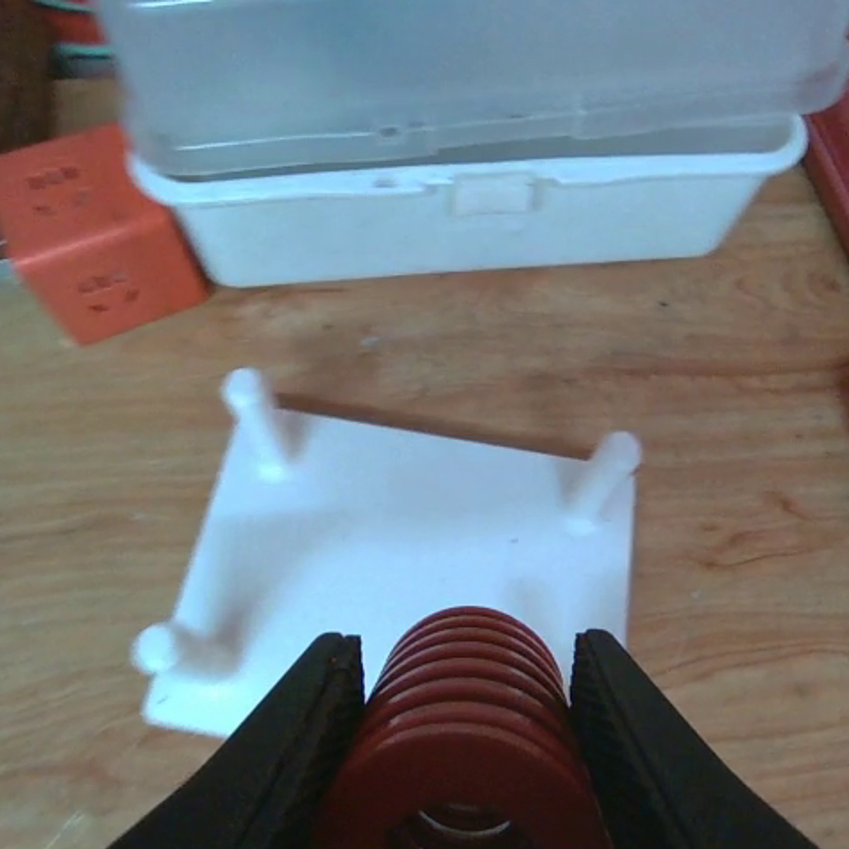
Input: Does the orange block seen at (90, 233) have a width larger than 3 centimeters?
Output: Yes
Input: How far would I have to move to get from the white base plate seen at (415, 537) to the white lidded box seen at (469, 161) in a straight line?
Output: Estimated: 14.3 centimeters.
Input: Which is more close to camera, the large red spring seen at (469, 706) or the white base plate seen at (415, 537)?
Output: The large red spring sits closer.
